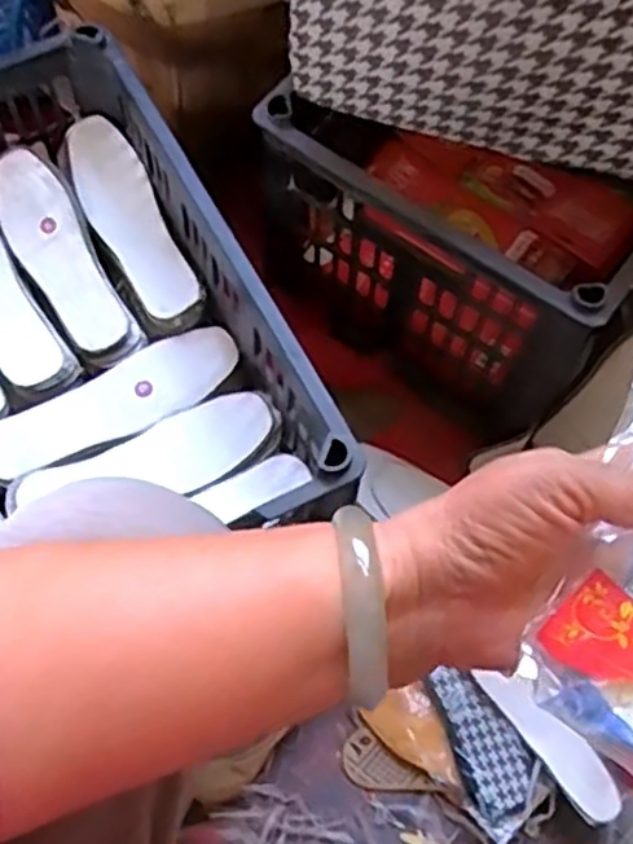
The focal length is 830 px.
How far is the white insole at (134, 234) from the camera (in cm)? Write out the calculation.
Edge pixels: (82, 118), (182, 328)
True span ≈ 21.5 cm
Apparent span = √((182 - 82)² + (328 - 118)²) = 233 px
Depth = focal length · true span / apparent span = 830 · 21.5 / 233 = 76.6 cm
